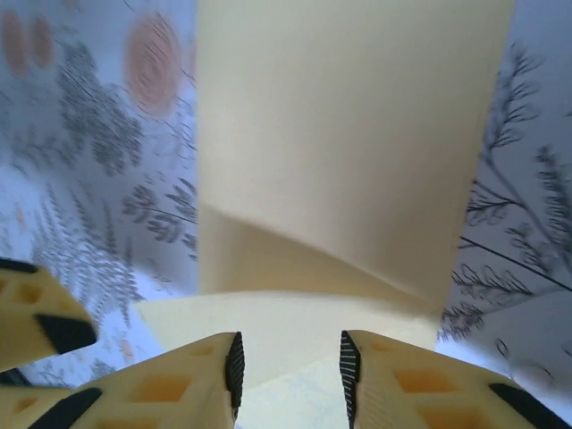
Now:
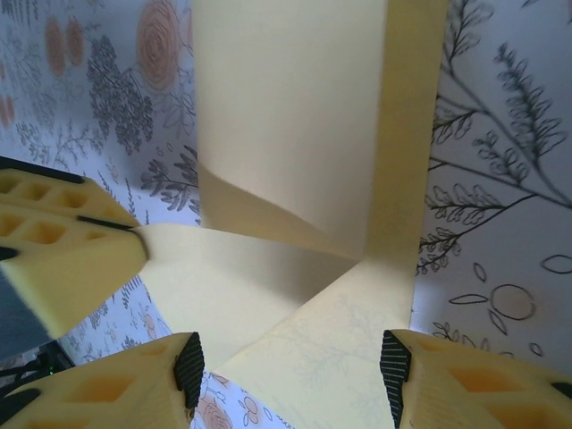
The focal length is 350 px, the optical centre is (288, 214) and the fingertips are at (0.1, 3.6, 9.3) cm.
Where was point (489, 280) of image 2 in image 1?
[511, 356]
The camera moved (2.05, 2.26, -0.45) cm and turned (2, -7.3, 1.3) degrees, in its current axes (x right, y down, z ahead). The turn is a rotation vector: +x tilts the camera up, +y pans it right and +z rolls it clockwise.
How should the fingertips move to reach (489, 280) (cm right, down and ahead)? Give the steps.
Same point in image 1: (511, 356)
Lens distortion: small
Without the rotation = (511, 356) rotated by (-2, 7.3, -1.3) degrees = (588, 379)
Shift in x = 588 - 489 = 99 px
Pixels from centre = 588 - 288 = 300 px
Depth = (focal length * move right - pixels from centre * move ahead) / shift = (350 * 2.05 - 300 * (-0.45)) / 99 = (717.5 - (-135)) / 99 = 852.5 / 99 = 8.6 cm
Right of the camera = (x - centre x) * depth / focal length = (489 - 288) * 8.6 / 350 = 4.9 cm
Down from the camera = (y - centre y) * depth / focal length = (280 - 214) * 8.6 / 350 = 1.6 cm
From the fingertips = (right, down, depth) - fingertips = (4.9, 1.6, 8.6) - (0.1, 3.6, 9.3) = (4.8, -2.0, -0.7) cm
Between the fingers? no
